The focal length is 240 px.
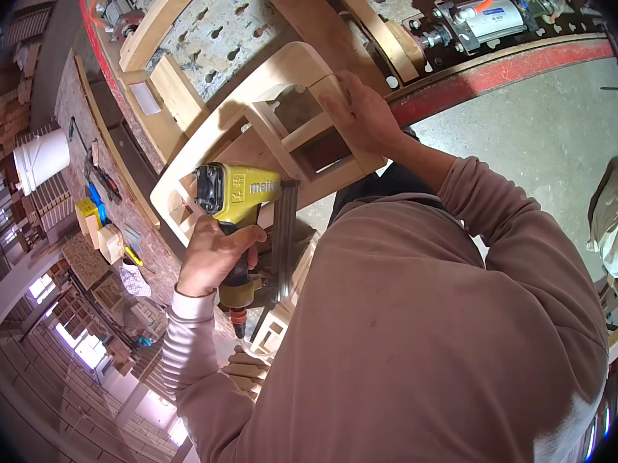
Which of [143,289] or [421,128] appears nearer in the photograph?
[421,128]

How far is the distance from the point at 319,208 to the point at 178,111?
0.988 m

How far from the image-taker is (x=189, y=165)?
0.441m

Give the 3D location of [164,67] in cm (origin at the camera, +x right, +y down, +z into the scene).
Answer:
(-40.1, -45.7, 45.0)

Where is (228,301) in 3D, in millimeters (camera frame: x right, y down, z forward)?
(-117, 103, 322)

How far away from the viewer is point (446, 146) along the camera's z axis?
0.973 meters

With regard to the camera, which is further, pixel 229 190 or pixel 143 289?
pixel 143 289

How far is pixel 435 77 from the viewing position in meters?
0.276

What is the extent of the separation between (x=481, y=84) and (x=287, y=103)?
405mm

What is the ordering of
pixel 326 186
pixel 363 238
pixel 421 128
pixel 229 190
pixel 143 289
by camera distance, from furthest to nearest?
pixel 143 289 > pixel 421 128 > pixel 326 186 > pixel 363 238 > pixel 229 190

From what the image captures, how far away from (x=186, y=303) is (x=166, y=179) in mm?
344

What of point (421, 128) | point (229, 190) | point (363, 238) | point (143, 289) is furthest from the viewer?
point (143, 289)

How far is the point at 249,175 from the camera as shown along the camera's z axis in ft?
0.876

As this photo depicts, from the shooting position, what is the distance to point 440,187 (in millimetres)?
271

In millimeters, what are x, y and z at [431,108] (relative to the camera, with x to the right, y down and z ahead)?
(197, -195, 304)

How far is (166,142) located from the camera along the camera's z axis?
0.538 meters

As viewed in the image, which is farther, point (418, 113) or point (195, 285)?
point (418, 113)

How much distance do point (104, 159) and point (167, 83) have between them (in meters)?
0.522

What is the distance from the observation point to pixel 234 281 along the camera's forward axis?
308 millimetres

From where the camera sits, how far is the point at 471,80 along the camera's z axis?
0.252 m

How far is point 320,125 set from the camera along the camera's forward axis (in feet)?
1.059

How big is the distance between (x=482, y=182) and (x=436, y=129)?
942 mm

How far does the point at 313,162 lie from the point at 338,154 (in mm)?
48
